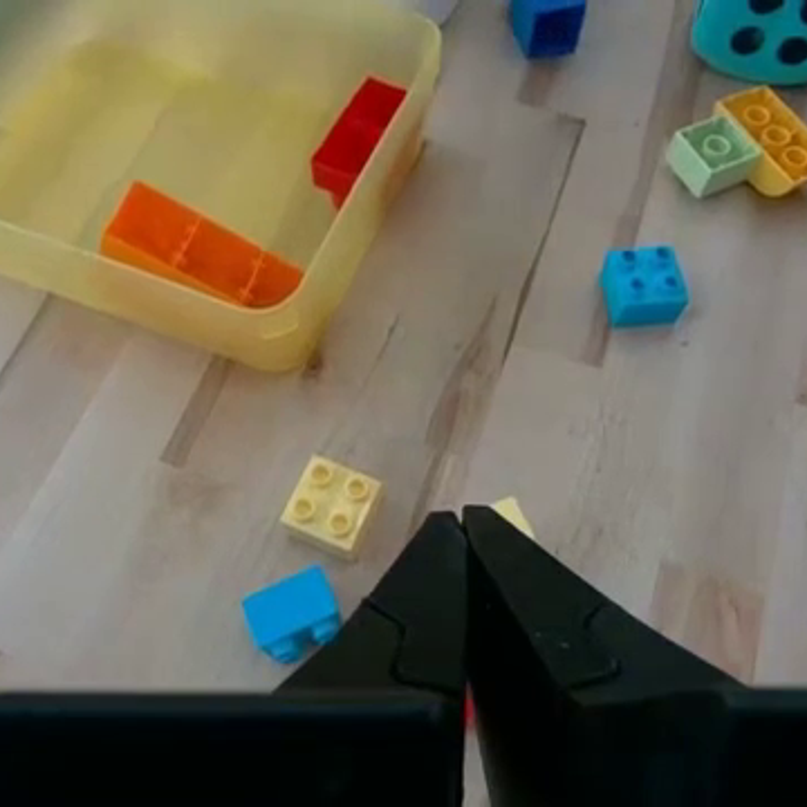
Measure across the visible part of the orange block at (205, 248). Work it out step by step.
True size ≈ 3.1 cm
Edges: (186, 286), (218, 225)
Size in the image = √((218 − 186)² + (286 − 225)²) = 69 px
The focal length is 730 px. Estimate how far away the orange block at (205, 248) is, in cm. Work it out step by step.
Distance from the camera = focal length × true size ÷ size in the image = 730 × 3.1 ÷ 69 = 32.8 cm
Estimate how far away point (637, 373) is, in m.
0.341
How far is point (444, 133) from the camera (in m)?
0.407
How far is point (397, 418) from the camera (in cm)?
33.3
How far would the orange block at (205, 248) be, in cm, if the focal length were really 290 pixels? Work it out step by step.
Distance from the camera = focal length × true size ÷ size in the image = 290 × 3.1 ÷ 69 = 13.0 cm
